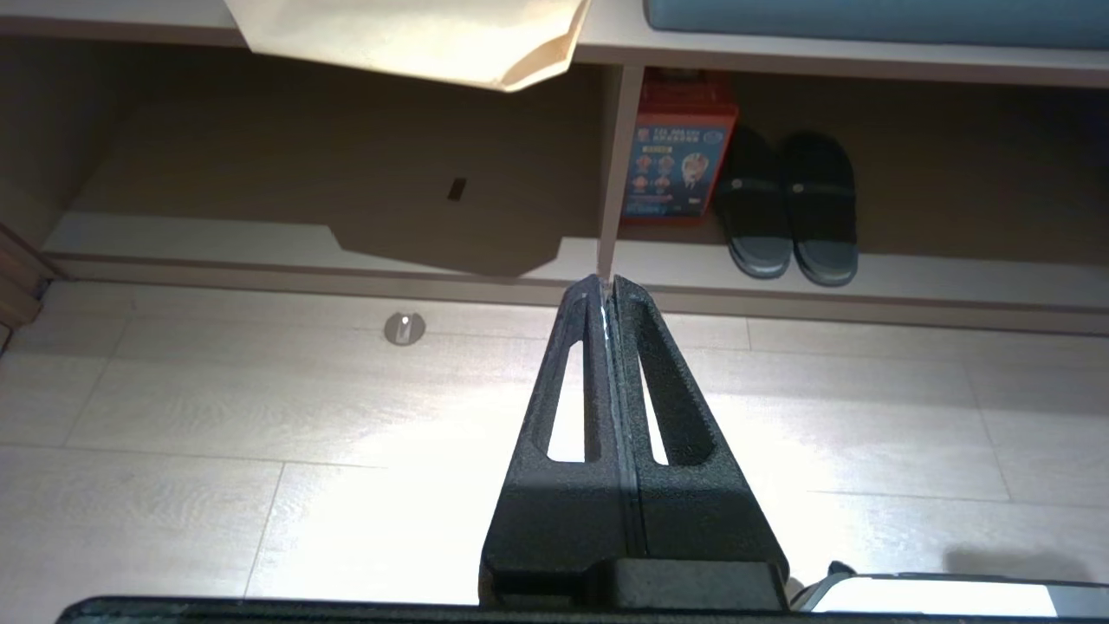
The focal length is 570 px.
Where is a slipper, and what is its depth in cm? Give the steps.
Position in the image: (749, 202)
Edge pixels: (713, 209), (783, 198)
Size in the image = sqrt((783 - 713)**2 + (209 - 198)**2) = 71 px
Actual size ~ 10.0 cm
Distance from the camera = focal length * actual size / size in the image = 570 * 10.0 / 71 = 80.3 cm
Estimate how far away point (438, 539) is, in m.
0.674
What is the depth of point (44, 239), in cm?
78.9
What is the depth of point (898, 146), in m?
0.902
